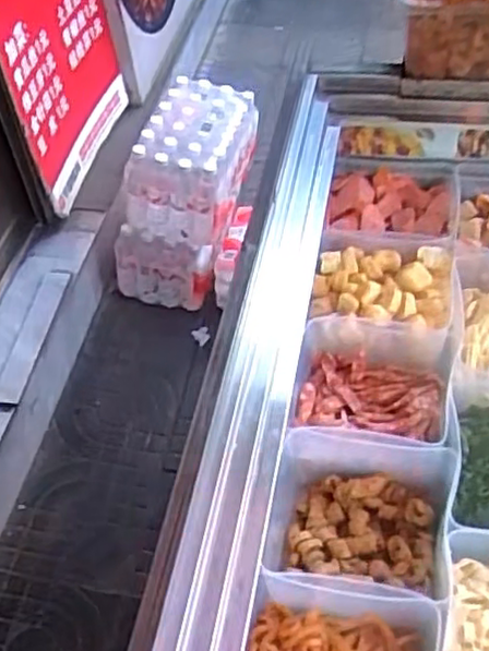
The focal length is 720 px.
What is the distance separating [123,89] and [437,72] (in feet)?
4.055

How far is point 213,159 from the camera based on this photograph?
156.2 centimetres

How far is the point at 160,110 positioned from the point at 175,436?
72.7 centimetres

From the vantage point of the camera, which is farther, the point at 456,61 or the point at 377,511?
the point at 456,61

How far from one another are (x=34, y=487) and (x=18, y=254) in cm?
53.5

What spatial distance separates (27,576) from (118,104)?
3.967 ft

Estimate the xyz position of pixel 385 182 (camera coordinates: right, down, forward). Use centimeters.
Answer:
(19.8, -19.9, 102.5)

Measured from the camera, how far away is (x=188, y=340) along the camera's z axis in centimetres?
168.2

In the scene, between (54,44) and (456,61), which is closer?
(456,61)

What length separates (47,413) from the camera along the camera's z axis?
1678 mm

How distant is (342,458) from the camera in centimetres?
79.0

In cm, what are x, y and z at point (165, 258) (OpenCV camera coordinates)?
(-18.2, -15.2, 167.8)

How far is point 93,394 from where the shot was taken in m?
1.724

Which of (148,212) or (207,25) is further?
(207,25)

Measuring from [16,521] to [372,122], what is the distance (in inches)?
42.68

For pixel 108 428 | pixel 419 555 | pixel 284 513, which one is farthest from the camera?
pixel 108 428

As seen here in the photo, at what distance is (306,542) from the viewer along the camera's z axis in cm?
76.8

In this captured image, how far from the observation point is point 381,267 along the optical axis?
0.908 meters

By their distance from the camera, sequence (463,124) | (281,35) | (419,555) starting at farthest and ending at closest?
(281,35) > (463,124) > (419,555)

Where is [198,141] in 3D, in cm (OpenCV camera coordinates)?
(-9.9, -39.4, 158.0)

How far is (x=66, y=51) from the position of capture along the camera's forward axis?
1.701 meters

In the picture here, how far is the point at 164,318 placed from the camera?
1.735 metres

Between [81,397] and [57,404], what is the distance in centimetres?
6.2
